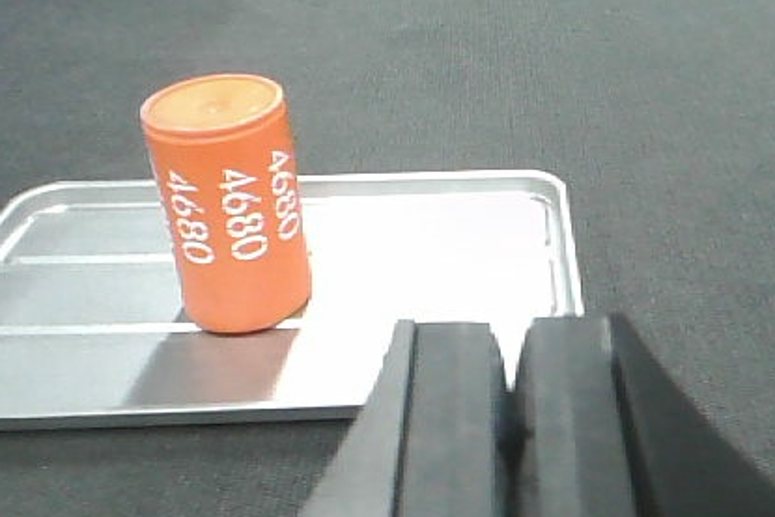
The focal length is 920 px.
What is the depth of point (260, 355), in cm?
31.6
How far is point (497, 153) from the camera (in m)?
0.447
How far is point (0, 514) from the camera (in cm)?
26.2
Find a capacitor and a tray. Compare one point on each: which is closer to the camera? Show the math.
Capacitor: pixel (228, 202), depth ≈ 30.1 cm
Tray: pixel (445, 269), depth ≈ 35.9 cm
Comparison: 30.1 < 35.9
Answer: capacitor
